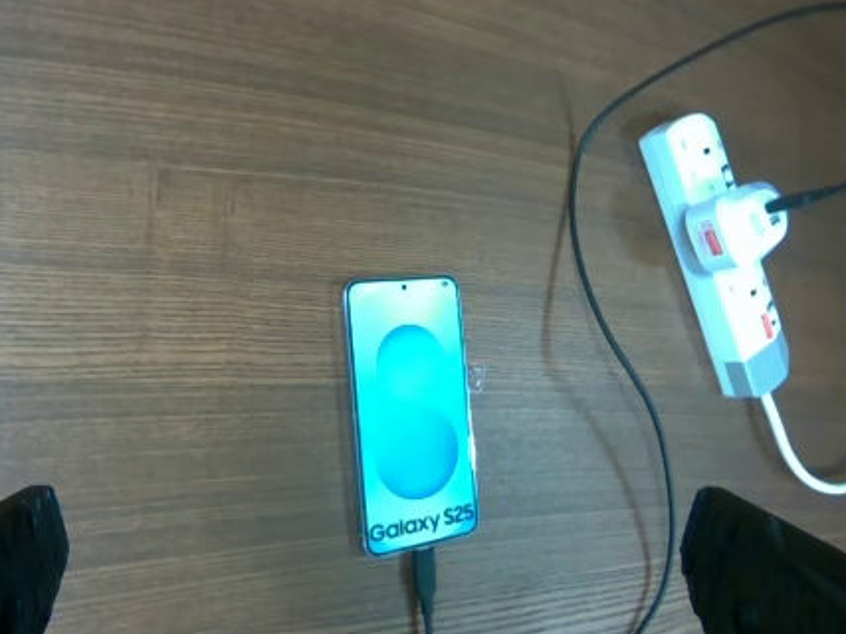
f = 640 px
(1) How long is the phone at (x=405, y=317) at its longest point (cm)? Number only.
Solution: 15
